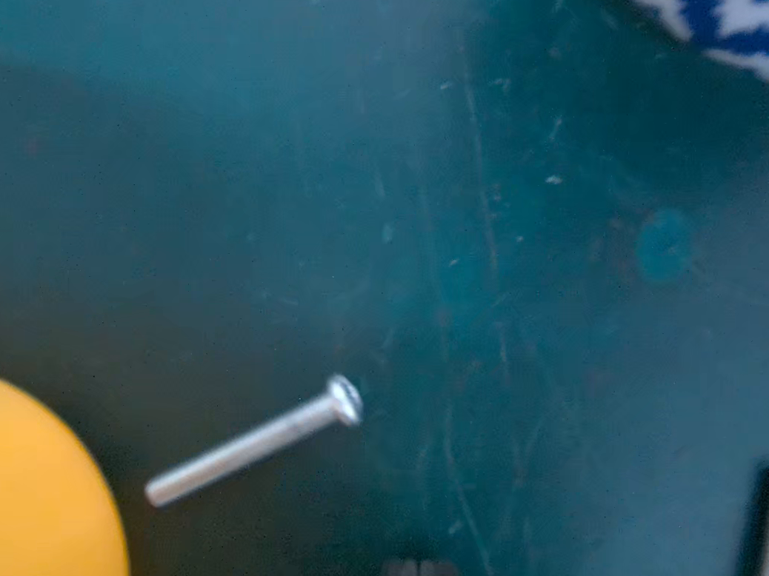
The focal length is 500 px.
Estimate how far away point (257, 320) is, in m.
0.103
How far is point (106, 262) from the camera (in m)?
0.104
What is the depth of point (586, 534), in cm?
10.0
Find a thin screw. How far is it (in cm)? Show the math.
Location: (335, 405)
Opposite edges: (148, 499), (357, 394)
Span in pixels = sqrt((357 - 148)^2 + (499 - 394)^2) = 234 px
Actual span ≈ 4.6 cm
Depth = focal length * actual span / span in pixels = 500 * 4.6 / 234 = 9.8 cm
